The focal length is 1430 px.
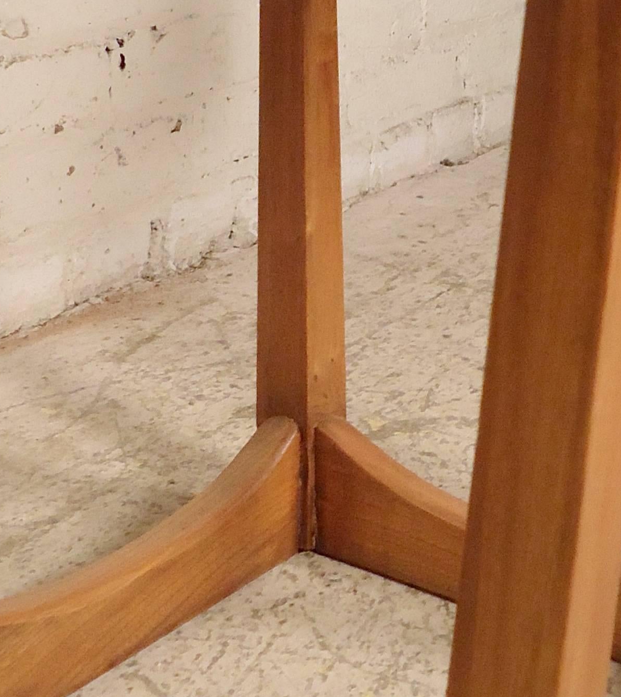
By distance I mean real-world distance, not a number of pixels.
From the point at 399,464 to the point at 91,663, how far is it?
0.89 ft

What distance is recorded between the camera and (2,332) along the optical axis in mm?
1420

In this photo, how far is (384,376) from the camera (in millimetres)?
1328

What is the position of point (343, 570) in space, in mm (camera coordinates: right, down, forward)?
(23, 156, 1009)

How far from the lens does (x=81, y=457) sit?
3.86 feet

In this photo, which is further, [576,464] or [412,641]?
[412,641]

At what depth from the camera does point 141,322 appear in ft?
4.79

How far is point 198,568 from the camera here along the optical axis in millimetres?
942

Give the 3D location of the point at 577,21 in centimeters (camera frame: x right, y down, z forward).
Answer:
(8, -10, 42)

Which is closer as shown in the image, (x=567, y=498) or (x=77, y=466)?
(x=567, y=498)

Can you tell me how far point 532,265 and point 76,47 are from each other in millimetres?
1048

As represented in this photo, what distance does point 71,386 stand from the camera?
4.31 ft

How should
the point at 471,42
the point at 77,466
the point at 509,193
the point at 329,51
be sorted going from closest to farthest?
the point at 509,193
the point at 329,51
the point at 77,466
the point at 471,42

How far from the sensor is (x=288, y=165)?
3.04 ft

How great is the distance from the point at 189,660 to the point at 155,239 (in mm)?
735

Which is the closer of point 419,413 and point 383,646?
point 383,646

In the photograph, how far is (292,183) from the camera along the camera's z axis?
3.05ft

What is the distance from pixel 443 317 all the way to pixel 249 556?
545mm

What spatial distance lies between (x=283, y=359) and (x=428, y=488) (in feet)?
0.44

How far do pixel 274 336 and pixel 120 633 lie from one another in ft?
0.74

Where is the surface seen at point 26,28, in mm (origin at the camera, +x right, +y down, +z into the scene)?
(-270, -305, 1362)

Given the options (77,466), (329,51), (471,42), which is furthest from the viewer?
(471,42)

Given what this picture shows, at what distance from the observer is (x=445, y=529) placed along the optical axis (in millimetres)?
949
